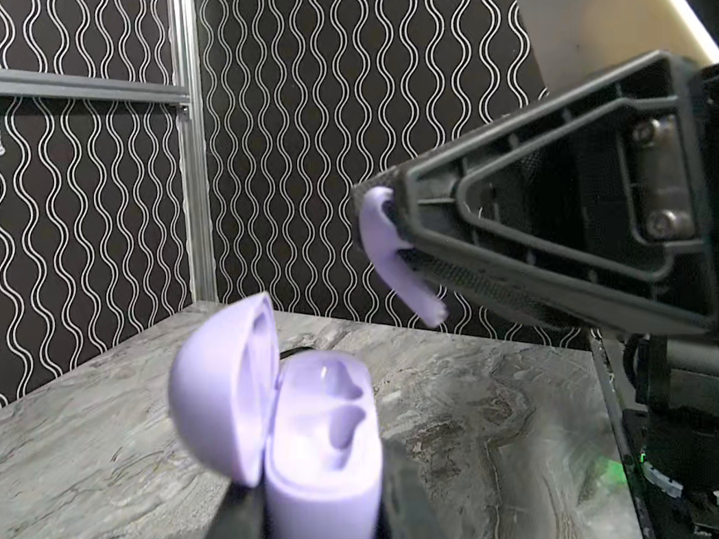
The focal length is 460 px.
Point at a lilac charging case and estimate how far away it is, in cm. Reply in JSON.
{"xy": [283, 427], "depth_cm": 8.0}
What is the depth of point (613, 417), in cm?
53.2
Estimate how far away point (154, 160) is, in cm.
89.8
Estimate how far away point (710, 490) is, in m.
0.380
